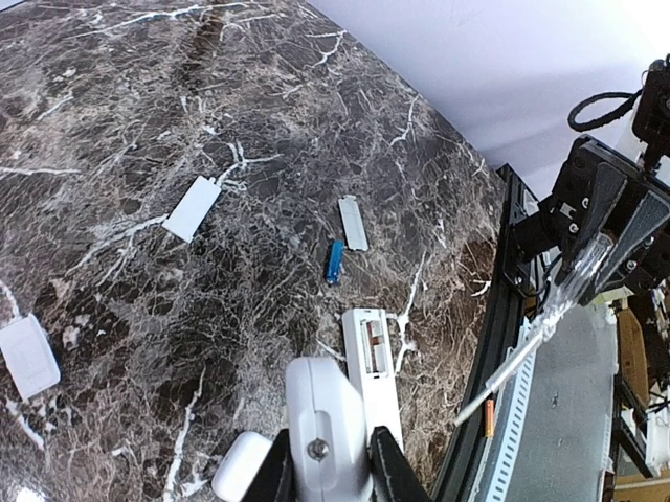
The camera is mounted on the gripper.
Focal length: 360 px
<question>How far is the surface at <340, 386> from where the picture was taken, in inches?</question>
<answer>3.2 in</answer>
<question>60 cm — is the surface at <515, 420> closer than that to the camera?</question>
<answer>yes</answer>
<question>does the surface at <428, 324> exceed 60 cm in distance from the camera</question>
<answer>no</answer>
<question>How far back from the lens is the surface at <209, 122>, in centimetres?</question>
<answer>32.5 cm</answer>
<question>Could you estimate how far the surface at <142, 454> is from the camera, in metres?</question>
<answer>0.189 m</answer>
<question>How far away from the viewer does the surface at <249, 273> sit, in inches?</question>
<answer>11.2 in</answer>
